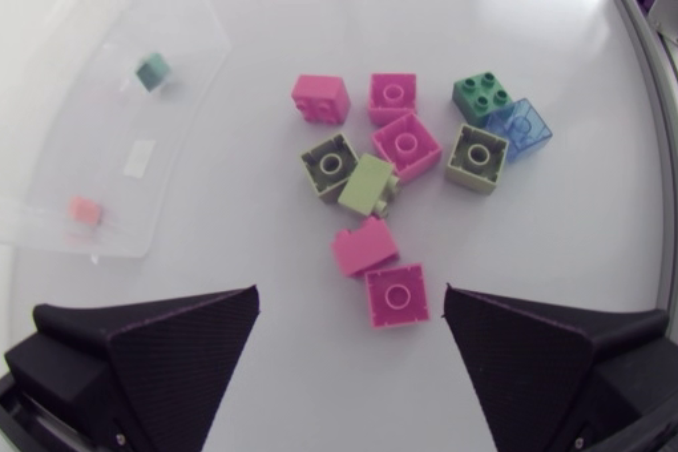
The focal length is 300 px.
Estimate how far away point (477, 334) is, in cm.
8.2
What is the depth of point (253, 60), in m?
0.25
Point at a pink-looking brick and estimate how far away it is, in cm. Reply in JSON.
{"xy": [394, 285], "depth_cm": 15.9}
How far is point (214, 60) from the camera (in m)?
0.26
